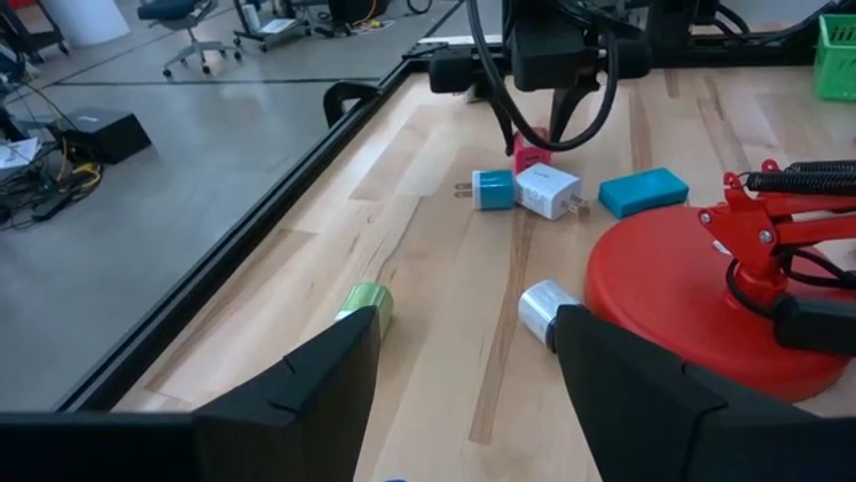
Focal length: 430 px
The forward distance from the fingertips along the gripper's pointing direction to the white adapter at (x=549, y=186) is 25.5 centimetres.
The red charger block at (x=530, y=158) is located 32.3 centimetres from the end effector's fingertips.
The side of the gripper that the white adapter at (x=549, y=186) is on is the right.
